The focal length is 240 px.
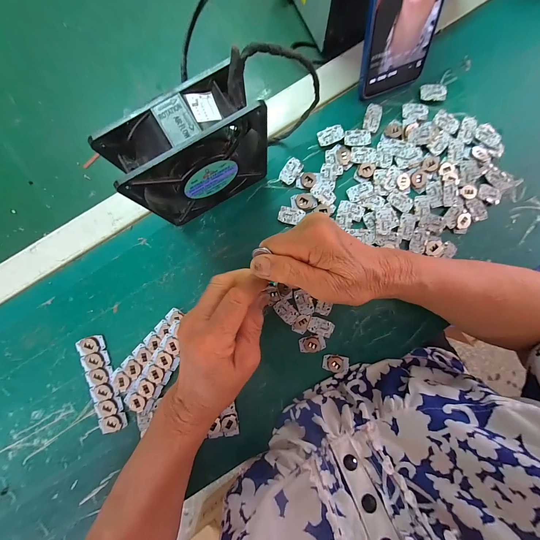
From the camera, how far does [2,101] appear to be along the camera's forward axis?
0.946 feet

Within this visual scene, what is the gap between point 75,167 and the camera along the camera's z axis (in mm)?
282

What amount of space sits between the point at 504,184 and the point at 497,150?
1.59 inches

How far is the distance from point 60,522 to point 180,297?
29.1cm

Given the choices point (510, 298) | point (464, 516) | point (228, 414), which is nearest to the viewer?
point (464, 516)

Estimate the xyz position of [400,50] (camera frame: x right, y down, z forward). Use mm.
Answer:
(135, -226, 246)

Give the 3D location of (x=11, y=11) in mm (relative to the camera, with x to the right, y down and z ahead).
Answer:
(-317, -317, 293)

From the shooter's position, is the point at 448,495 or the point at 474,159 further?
the point at 474,159

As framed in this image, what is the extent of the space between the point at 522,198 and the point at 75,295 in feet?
1.761

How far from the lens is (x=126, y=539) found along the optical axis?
0.210m

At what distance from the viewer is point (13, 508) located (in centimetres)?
26.8

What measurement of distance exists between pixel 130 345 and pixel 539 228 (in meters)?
0.499

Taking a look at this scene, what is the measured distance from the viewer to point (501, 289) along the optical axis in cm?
21.9

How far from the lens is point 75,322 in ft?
0.891

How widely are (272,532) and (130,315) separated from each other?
0.791 feet

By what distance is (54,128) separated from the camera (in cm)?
28.1

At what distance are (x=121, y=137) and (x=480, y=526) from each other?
335 millimetres

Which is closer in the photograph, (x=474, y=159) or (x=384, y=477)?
(x=384, y=477)

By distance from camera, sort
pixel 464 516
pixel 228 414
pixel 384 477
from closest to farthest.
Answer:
1. pixel 464 516
2. pixel 384 477
3. pixel 228 414

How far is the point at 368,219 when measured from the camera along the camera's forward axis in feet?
0.906

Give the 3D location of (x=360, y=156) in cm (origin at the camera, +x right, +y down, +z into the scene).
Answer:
(10.5, -13.1, 27.7)

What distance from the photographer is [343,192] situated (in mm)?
278

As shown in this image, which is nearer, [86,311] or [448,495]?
[448,495]
